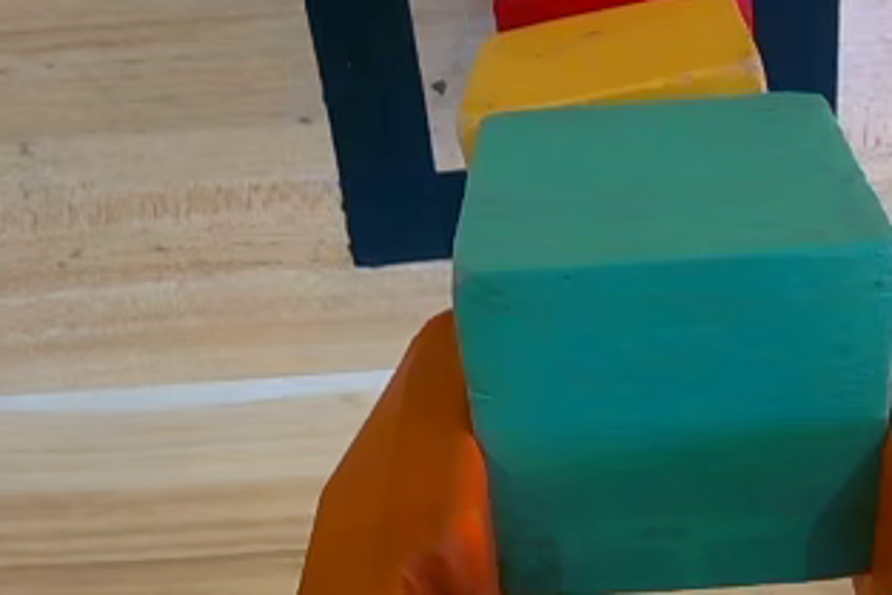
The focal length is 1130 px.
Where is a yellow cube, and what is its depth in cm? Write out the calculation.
Position in the image: (679, 44)
Edge pixels: (463, 103), (748, 33)
Size in the image = √((748 - 463)² + (103 - 33)²) = 293 px
Actual size ≈ 3.9 cm
Depth = focal length · actual size / size in the image = 1130 · 3.9 / 293 = 15.0 cm
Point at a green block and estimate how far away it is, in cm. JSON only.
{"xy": [679, 263], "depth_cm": 9.8}
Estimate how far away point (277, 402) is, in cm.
25.9
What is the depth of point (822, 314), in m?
0.100
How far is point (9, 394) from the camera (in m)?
0.258
